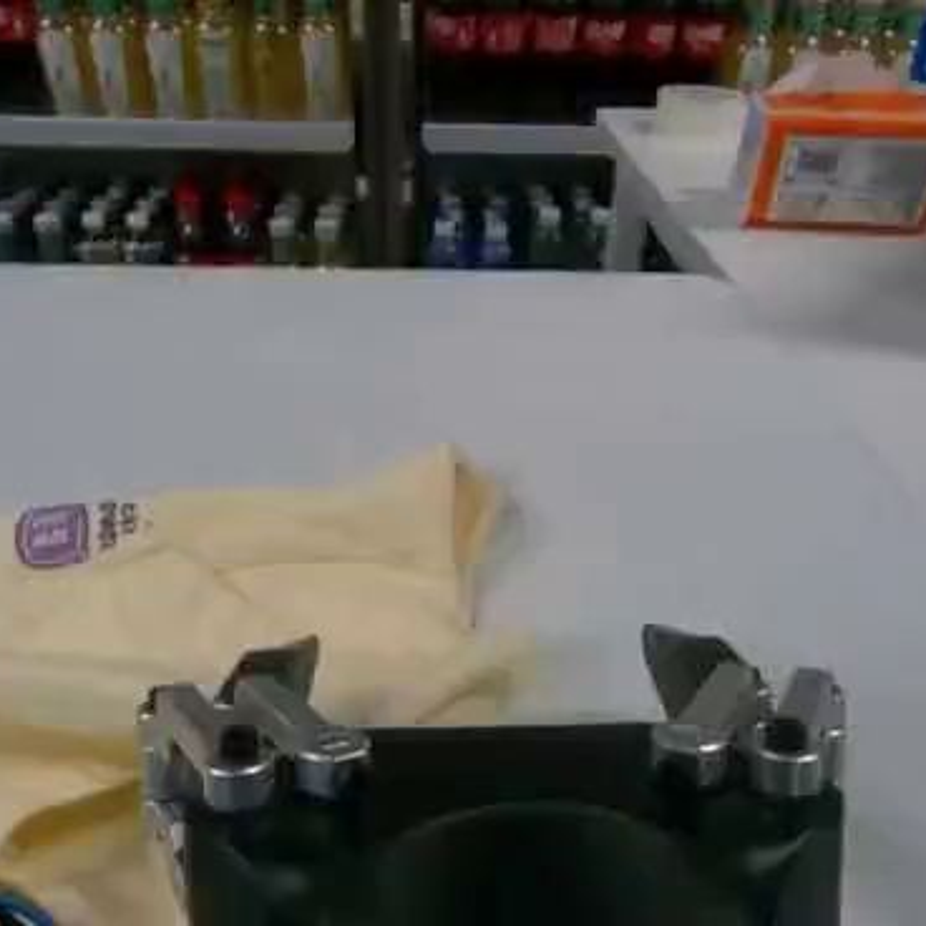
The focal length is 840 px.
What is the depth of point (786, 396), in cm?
44.2
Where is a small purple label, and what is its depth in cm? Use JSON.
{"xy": [49, 534], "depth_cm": 32.4}
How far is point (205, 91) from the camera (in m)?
1.189
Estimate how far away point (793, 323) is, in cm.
52.2
